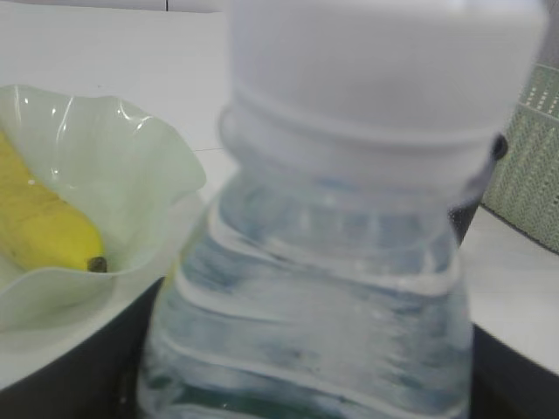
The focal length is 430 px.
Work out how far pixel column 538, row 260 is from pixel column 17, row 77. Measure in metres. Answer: 0.493 m.
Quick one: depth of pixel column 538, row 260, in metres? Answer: 0.296 m.
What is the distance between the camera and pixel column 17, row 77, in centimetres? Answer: 44.0 cm.
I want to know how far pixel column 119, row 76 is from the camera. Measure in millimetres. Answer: 486 mm.
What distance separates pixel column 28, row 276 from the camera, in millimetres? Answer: 149 mm.
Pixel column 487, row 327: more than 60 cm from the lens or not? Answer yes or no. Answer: No.
